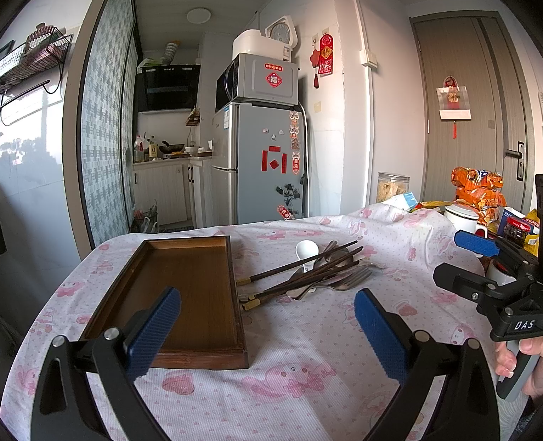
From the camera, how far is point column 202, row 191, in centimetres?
134.2 cm
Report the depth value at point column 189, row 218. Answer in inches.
86.2 in
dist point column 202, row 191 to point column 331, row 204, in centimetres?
80.7 cm
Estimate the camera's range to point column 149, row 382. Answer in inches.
5.2 in
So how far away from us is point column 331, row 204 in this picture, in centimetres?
102.9 cm
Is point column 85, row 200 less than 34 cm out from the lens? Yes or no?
no
